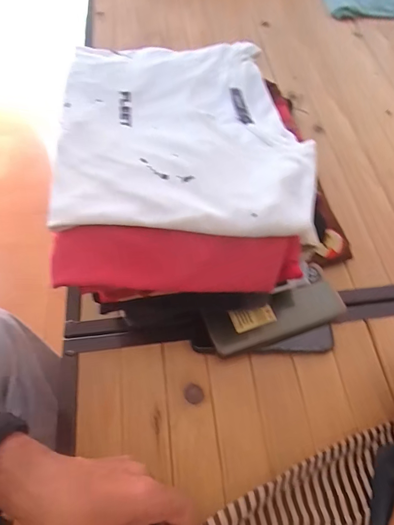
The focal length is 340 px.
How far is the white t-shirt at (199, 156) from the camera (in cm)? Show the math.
Edges: (56, 147), (315, 147)
Physical size ≈ 28.3 cm
Size in pixels = 315 - 56 = 259 px
Distance from the camera = focal length * physical size / size in pixels = 340 * 28.3 / 259 = 37.2 cm
